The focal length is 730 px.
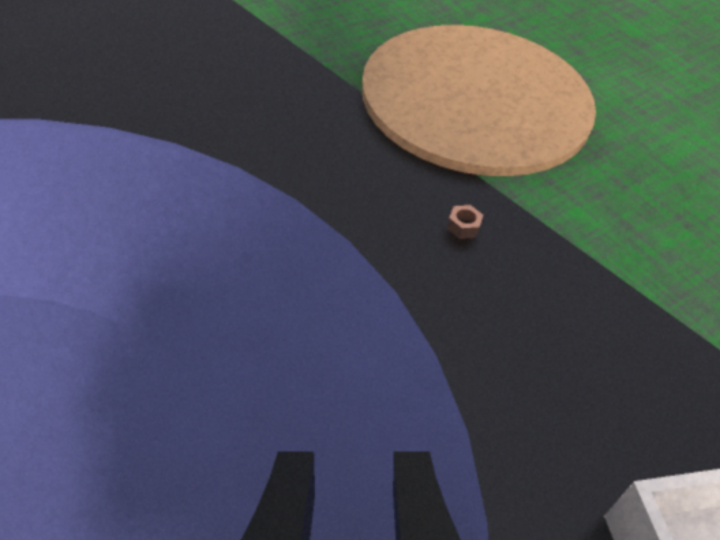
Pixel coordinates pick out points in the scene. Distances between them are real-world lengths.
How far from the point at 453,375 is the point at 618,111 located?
5.74 inches

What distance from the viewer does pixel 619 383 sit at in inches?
7.89

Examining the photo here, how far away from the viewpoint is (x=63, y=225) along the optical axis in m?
0.205

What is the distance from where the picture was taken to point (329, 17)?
0.311 meters

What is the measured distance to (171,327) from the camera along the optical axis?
19.2 cm

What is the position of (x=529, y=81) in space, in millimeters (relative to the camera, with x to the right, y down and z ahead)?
(65, -73, 285)

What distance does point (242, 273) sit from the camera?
0.196 meters

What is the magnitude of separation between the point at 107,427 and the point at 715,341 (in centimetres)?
16.9

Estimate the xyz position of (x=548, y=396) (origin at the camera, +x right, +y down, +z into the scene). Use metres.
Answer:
(0.050, 0.034, 0.196)

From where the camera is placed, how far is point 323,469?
0.165m

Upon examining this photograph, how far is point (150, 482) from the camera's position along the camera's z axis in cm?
16.6

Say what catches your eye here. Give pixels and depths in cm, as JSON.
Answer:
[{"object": "coaster", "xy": [477, 100], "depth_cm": 27.4}, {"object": "plate", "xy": [82, 377], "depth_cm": 18.3}, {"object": "nut", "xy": [468, 217], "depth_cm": 23.5}]

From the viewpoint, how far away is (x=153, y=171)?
210 millimetres
